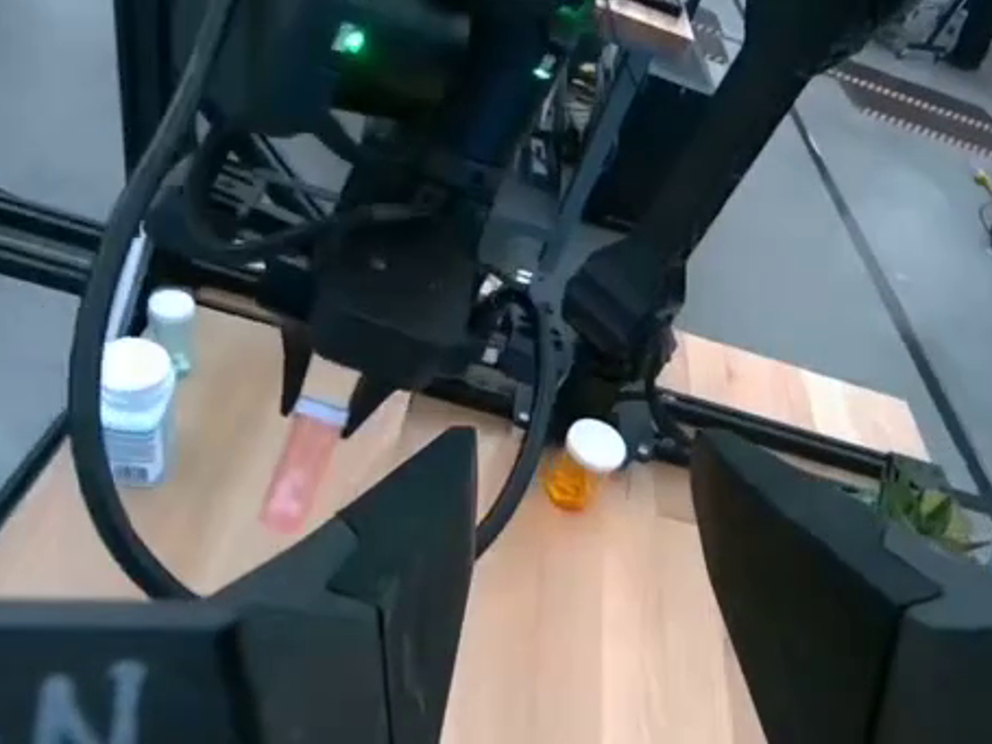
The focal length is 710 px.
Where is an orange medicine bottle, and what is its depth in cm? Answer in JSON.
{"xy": [589, 459], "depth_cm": 52.3}
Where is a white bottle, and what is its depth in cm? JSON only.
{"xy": [138, 372], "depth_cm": 38.3}
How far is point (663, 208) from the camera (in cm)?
49.7
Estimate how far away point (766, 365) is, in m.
0.777
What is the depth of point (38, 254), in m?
0.572
